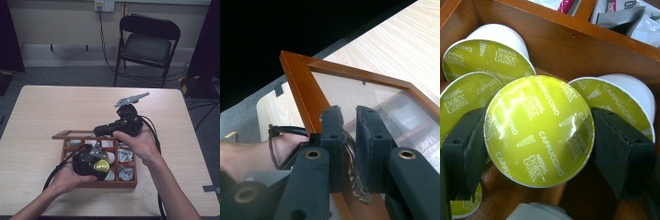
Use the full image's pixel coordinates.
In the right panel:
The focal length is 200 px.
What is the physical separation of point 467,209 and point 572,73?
0.096m

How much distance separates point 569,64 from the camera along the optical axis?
125 millimetres

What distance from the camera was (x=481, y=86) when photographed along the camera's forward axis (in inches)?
3.43

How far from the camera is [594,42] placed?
0.346ft

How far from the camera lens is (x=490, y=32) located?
4.14 inches

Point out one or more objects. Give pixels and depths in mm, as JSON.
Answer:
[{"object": "green-lidded Cappuccino capsule", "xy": [536, 110], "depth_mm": 84}, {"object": "wooden dividers", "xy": [581, 50], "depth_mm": 113}]

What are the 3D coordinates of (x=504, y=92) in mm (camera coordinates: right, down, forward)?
(-20, -7, 85)

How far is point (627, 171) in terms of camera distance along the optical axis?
0.234 ft

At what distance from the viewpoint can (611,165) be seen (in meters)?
0.080

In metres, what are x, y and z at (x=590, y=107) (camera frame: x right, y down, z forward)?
(0.018, -0.001, 0.095)

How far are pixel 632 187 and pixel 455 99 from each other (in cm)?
7.7

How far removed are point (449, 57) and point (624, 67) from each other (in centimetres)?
9.3

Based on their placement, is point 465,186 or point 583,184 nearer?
point 465,186

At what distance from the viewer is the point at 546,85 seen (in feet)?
0.286

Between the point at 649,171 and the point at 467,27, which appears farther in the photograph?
the point at 467,27

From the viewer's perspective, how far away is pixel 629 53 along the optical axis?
0.343ft
